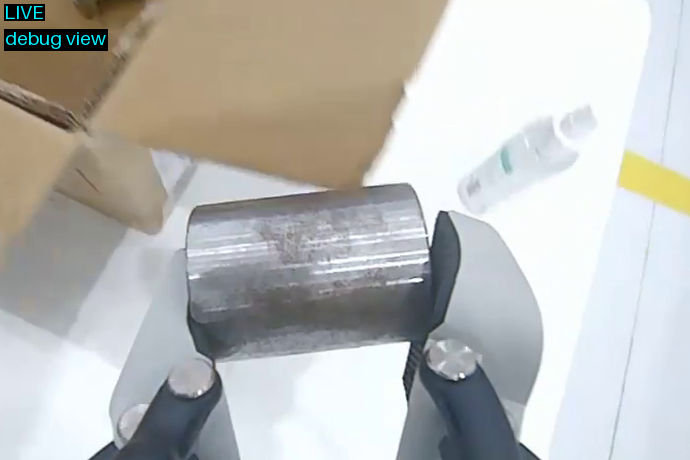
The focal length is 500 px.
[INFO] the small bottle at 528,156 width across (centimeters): 3.3
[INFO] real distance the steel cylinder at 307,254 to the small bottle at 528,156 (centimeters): 24.1
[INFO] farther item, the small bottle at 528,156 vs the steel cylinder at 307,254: small bottle
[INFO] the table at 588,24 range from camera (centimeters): 45.0
